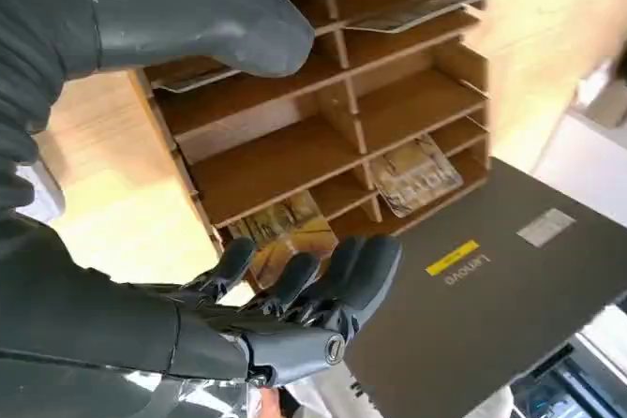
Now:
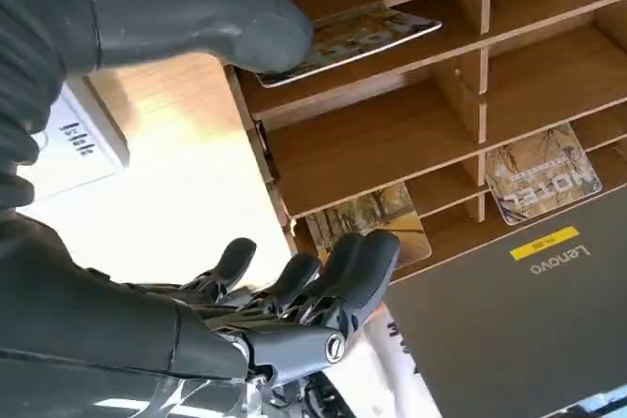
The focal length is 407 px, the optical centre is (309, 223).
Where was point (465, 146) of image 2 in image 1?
[351, 157]
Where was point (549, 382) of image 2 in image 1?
[478, 376]
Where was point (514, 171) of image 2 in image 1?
[395, 175]
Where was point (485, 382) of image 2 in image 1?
[424, 388]
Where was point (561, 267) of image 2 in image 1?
[471, 276]
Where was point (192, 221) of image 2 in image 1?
[129, 275]
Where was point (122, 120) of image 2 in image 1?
[58, 172]
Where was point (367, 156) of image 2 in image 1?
[275, 172]
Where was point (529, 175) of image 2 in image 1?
[407, 177]
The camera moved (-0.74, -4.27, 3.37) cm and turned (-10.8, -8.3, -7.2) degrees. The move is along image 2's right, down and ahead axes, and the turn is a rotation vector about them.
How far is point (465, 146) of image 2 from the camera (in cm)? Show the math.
Same point in image 1: (351, 157)
Lens distortion: small
With the camera's turn undone = (351, 157) rotated by (10.8, 8.3, 7.2) degrees = (429, 82)
Disparity in y = 82 - 146 = -64 px
Pixels from centre = 82 - 223 = -141 px
Depth = (focal length * move down - pixels from centre * move ahead) / disparity = (407 * (-4.27) - (-141) * 3.37) / (-64) = (-1737.89 - (-475.17)) / (-64) = -1262.72 / (-64) = 19.7 cm
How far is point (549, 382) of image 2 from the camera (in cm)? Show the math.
Same point in image 1: (478, 376)
Lens distortion: small
With the camera's turn undone = (478, 376) rotated by (10.8, 8.3, 7.2) degrees = (523, 324)
Disparity in y = 324 - 382 = -58 px
Pixels from centre = 324 - 223 = 101 px
Depth = (focal length * move down - pixels from centre * move ahead) / disparity = (407 * (-4.27) - 101 * 3.37) / (-58) = (-1737.89 - 340.37) / (-58) = -2078.26 / (-58) = 35.8 cm
